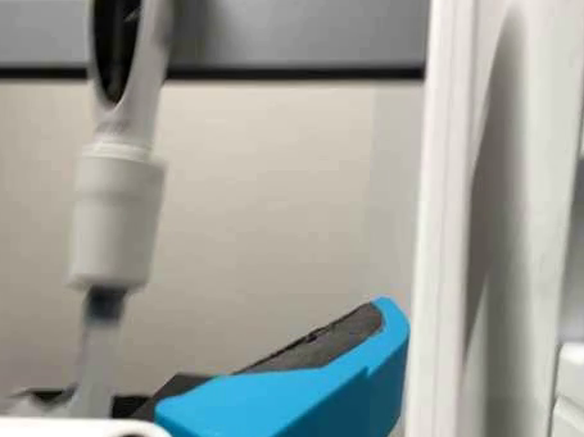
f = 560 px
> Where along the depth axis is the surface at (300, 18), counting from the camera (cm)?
26.1 cm
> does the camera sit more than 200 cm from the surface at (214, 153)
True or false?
false
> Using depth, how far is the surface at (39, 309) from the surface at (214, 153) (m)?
0.432 m
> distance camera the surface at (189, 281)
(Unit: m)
0.974 m
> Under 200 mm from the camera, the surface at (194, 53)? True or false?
false
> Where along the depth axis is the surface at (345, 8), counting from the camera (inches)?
10.1 in
